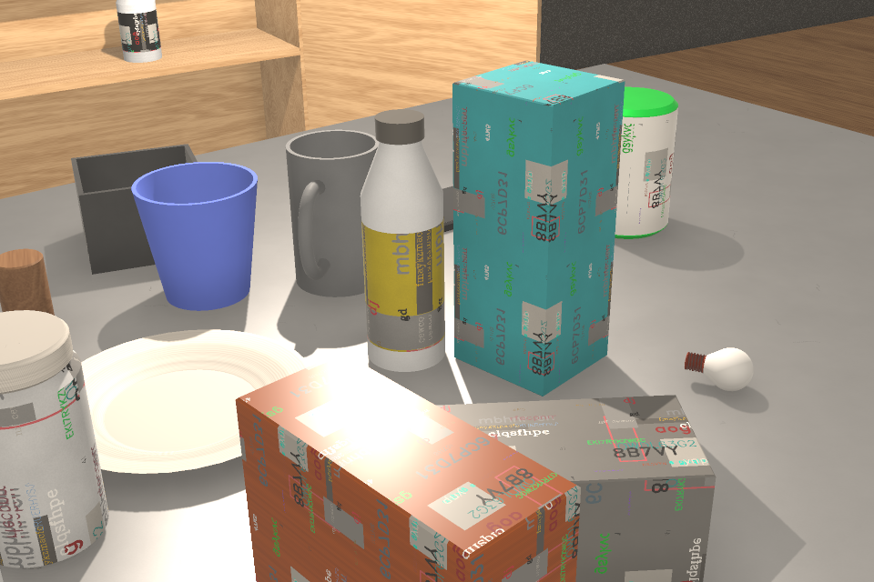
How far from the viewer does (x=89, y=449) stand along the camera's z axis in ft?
1.724

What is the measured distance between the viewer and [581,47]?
13.889ft

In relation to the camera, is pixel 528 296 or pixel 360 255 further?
pixel 360 255

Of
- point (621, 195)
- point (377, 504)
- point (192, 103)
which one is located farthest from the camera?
point (192, 103)

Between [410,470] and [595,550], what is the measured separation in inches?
8.91

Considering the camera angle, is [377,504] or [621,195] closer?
[377,504]

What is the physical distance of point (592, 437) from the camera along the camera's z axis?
0.504 meters

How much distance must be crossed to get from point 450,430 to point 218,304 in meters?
0.499

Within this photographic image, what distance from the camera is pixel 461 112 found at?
632mm

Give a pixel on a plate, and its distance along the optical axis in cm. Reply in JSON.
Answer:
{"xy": [177, 396], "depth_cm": 66.5}

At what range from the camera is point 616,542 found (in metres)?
0.490

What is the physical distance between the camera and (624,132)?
84.2cm

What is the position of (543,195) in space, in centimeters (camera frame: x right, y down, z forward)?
(6.1, -5.4, 61.0)

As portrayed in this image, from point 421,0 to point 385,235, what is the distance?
0.936 m

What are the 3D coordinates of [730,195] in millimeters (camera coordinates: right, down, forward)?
(266, -86, 970)

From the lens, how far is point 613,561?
1.622ft

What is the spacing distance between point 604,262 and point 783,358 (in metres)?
0.142

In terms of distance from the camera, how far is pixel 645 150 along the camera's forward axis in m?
0.848

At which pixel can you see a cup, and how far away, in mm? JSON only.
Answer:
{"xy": [200, 233], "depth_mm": 743}
